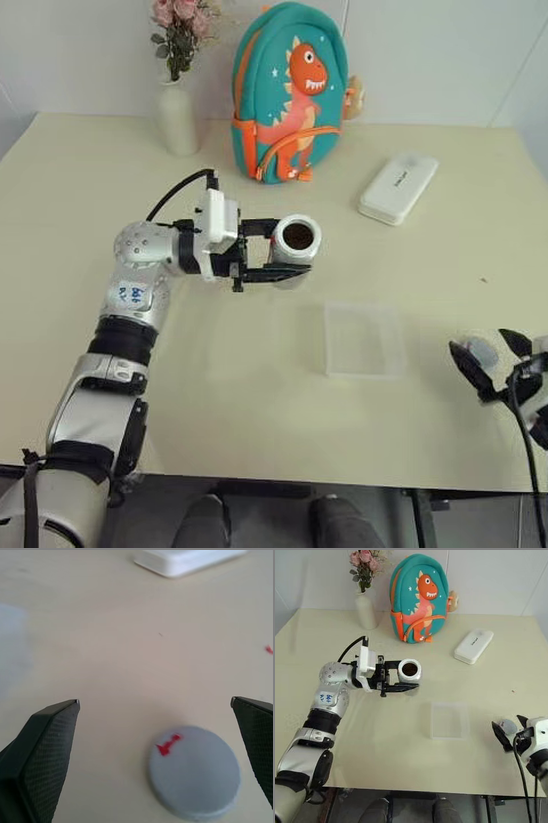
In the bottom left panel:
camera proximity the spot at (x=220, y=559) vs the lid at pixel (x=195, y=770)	The lid at pixel (x=195, y=770)
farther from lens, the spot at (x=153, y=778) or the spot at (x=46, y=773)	The spot at (x=153, y=778)
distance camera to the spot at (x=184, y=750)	0.131 m
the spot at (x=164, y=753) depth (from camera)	0.130 m
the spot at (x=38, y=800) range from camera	0.064 m
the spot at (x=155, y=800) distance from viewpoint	0.120 m
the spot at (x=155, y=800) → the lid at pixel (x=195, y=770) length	0.027 m
